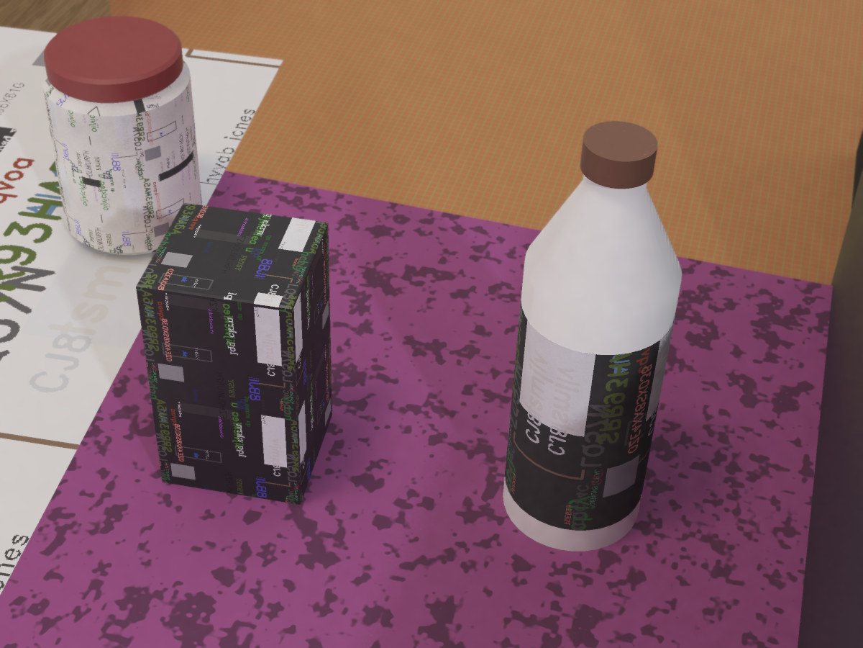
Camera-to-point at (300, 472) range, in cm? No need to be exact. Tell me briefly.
Approximately 68 cm.

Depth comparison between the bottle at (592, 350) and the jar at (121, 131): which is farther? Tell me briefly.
The jar is farther.

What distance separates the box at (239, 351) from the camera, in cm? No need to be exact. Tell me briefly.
Roughly 63 cm from the viewpoint.

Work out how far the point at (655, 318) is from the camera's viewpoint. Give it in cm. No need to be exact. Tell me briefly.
Somewhere near 58 cm.

